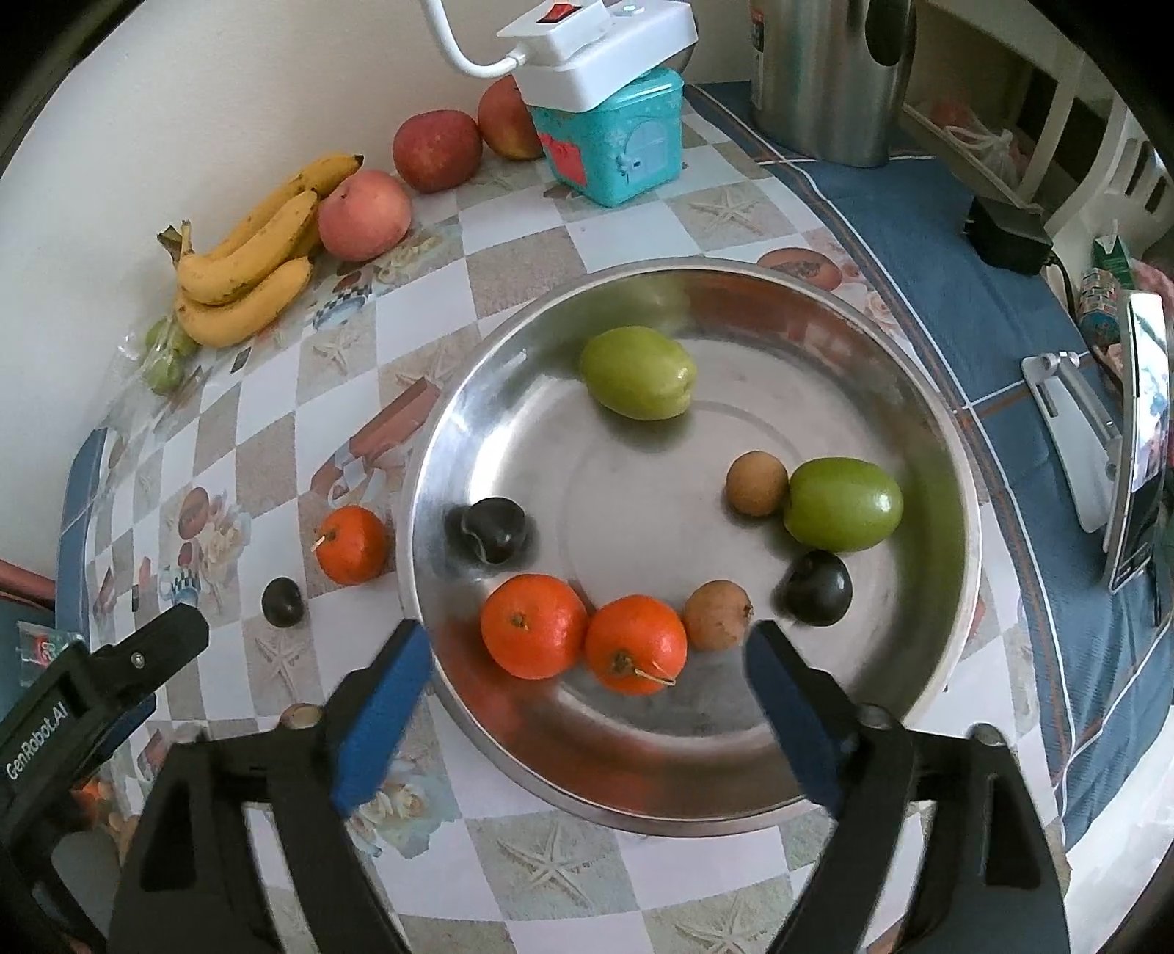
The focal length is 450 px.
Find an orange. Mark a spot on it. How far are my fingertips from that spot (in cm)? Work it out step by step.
Where the fingertips would meet: pixel (588, 628), depth ~ 12.9 cm
Orange: pixel (532, 621), depth ~ 15.0 cm
Forward = object depth - fingertip depth = 15.0 - 12.9 = 2.1 cm
Right of the fingertips ~ -1.9 cm
Down from the fingertips ~ 0.3 cm
Distance = sqrt(forward**2 + right**2 + down**2) = sqrt(2.1**2 + (-1.9)**2 + 0.3**2) = 2.8 cm
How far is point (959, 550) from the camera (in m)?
0.127
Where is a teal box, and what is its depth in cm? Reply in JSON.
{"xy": [617, 150], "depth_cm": 19.8}
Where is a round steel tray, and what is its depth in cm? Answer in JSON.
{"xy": [797, 379], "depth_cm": 18.5}
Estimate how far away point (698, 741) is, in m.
0.155
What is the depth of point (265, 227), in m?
0.229
